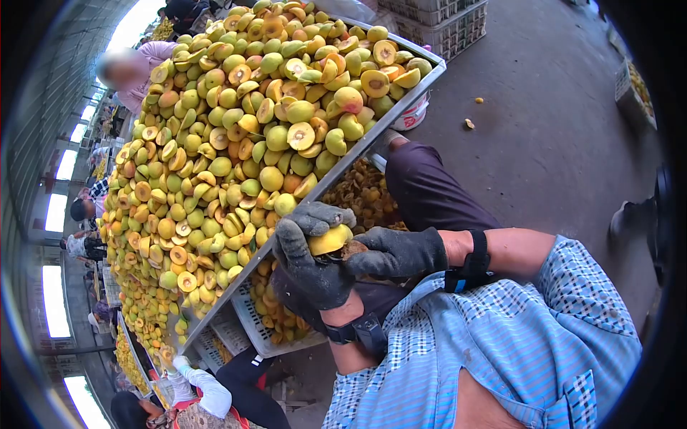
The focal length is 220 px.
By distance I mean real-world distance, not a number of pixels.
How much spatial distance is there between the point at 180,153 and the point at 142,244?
32.0 cm

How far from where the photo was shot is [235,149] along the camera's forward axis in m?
0.54

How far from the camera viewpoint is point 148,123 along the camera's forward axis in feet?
1.60

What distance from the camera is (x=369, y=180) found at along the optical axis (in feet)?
2.43

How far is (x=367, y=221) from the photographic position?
0.71 metres

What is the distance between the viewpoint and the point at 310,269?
24.2 centimetres

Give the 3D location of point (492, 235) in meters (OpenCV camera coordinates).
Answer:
(0.210, 0.025, 0.240)

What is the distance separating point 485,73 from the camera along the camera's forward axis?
2.207ft

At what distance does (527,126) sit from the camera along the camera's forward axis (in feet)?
2.06

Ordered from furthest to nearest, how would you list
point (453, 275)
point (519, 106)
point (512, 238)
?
point (519, 106), point (453, 275), point (512, 238)

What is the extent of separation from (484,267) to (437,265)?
2.78 inches

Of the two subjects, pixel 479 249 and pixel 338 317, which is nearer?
pixel 479 249

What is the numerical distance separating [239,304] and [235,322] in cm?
22.7

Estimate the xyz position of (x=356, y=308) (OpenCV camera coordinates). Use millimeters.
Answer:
(29, 132, 293)

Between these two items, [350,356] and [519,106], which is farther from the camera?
[519,106]

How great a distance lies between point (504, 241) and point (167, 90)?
900 mm

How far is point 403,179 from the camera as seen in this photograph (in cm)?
39.8

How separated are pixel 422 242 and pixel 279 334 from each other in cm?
73.2

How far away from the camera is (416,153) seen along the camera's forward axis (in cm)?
40.1

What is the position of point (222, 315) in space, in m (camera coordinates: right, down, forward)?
(-0.519, 0.452, 0.835)

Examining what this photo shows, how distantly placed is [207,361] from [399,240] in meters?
1.27

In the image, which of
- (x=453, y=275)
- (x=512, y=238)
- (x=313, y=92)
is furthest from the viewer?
(x=313, y=92)

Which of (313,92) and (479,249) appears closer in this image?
(479,249)
